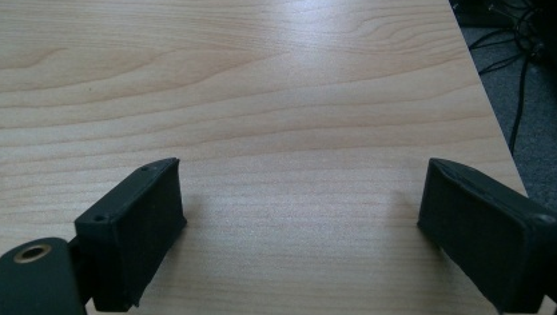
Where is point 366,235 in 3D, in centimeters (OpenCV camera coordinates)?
(3.1, 2.8, 10.3)

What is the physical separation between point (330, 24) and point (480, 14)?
5.068 feet

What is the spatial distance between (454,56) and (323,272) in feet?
0.411

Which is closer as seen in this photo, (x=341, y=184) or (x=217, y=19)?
(x=341, y=184)

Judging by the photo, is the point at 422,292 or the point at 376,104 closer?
the point at 422,292

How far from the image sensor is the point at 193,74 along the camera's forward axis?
136 mm

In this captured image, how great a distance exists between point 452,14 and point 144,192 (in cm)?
18.0

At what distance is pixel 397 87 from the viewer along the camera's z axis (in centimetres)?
13.5

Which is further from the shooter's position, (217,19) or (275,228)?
(217,19)

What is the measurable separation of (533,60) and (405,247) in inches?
58.35

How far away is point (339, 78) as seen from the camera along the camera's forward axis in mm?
137

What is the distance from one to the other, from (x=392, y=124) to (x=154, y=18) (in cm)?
13.4

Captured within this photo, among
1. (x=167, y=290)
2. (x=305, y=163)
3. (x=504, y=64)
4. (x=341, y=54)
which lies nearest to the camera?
(x=167, y=290)

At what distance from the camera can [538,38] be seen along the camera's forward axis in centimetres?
117.7

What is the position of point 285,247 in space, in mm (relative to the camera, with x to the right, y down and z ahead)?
(2, 31, 100)

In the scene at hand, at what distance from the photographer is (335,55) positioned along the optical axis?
0.144 m

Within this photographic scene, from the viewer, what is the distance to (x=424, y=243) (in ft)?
0.334

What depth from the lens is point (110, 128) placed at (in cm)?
12.1

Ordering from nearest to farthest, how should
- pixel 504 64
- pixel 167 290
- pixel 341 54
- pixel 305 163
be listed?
pixel 167 290
pixel 305 163
pixel 341 54
pixel 504 64

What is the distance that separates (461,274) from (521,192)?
3.8 centimetres

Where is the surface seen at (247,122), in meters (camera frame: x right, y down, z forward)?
(-0.013, -0.015, 0.124)

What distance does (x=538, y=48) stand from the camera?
3.824ft

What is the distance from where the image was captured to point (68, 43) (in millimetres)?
144
